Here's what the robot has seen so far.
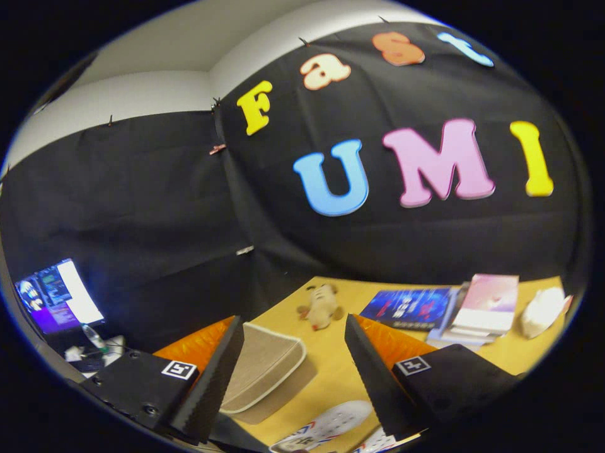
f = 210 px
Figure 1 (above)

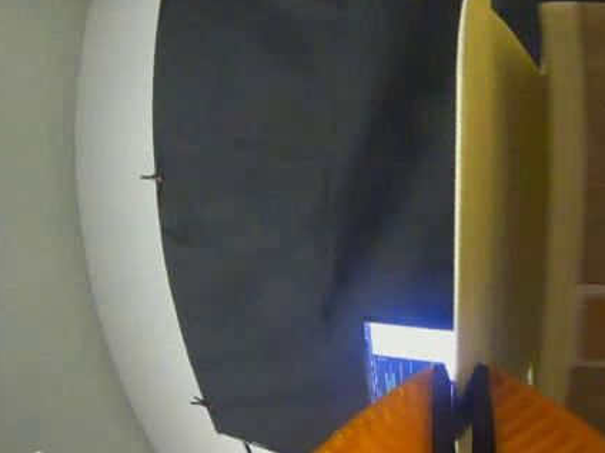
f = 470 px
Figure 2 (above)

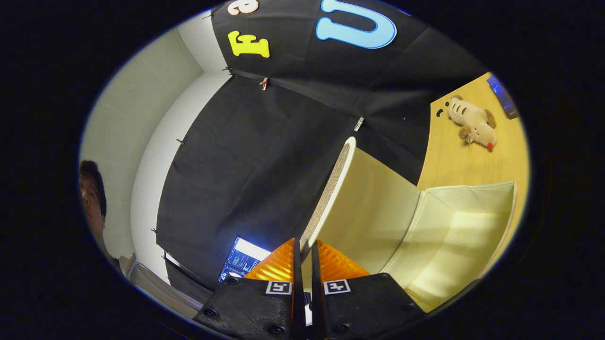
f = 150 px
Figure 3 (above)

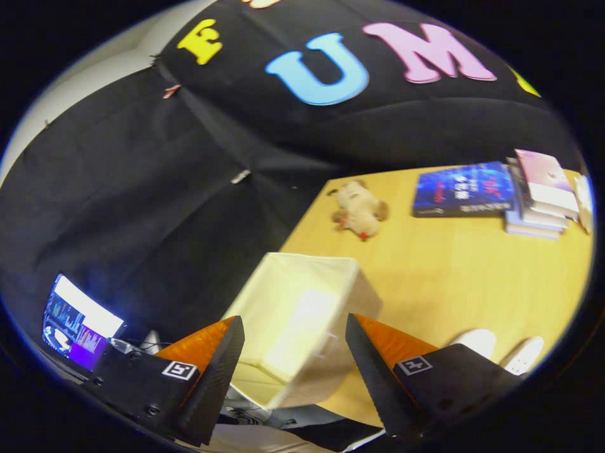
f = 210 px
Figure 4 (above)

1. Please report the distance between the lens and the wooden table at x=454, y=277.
approx. 11.7 inches
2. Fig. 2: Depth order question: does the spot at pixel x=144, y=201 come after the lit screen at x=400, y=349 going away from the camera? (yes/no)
yes
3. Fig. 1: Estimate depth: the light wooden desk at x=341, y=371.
approx. 15.0 inches
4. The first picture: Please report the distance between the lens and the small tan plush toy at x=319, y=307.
approx. 24.7 inches
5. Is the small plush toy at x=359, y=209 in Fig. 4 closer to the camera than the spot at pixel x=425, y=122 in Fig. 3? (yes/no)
yes
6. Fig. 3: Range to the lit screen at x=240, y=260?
approx. 24.5 inches
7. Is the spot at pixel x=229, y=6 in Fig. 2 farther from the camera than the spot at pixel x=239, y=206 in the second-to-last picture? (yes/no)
yes
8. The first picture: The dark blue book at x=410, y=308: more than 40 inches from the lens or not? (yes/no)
no
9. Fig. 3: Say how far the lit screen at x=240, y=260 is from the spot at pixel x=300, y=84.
approx. 49.0 inches
